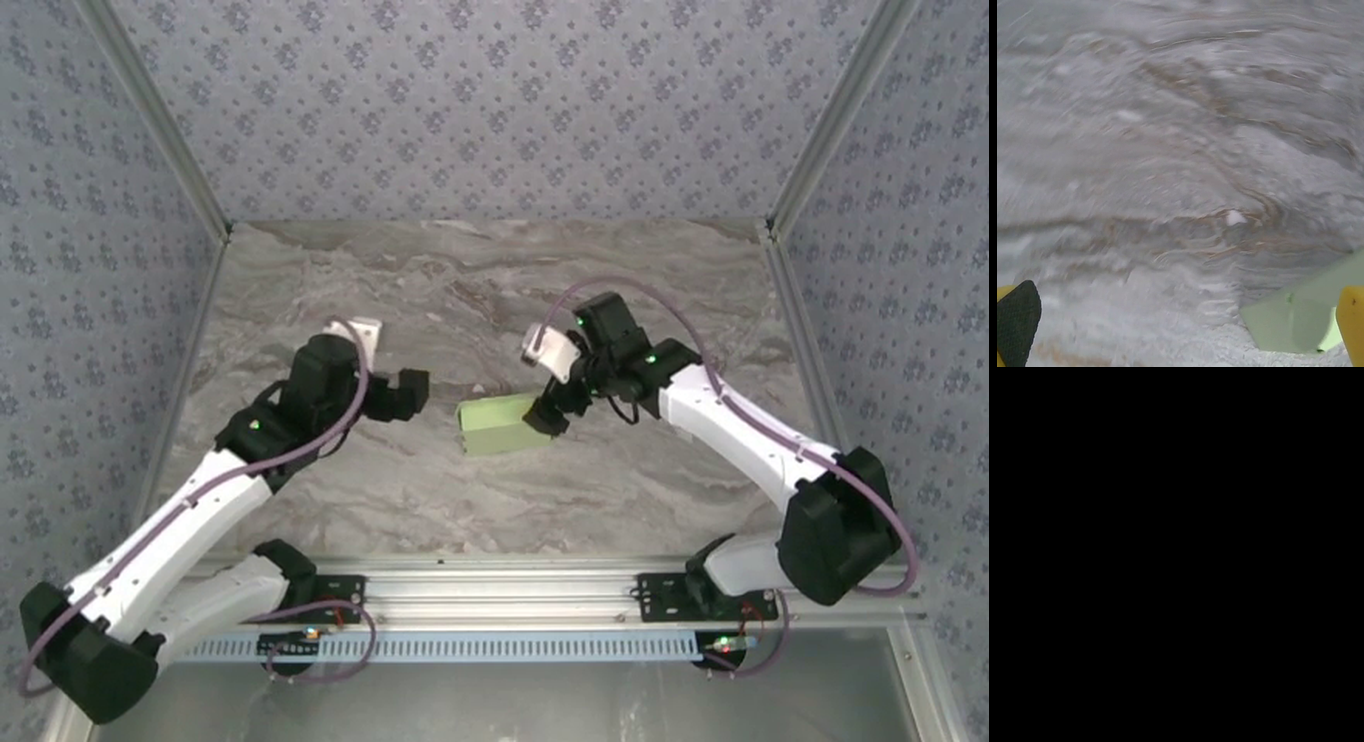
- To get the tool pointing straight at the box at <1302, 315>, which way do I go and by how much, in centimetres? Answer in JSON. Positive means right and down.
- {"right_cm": 7.6, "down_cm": 8.7}
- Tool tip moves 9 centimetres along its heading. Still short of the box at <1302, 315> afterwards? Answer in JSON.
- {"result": false}
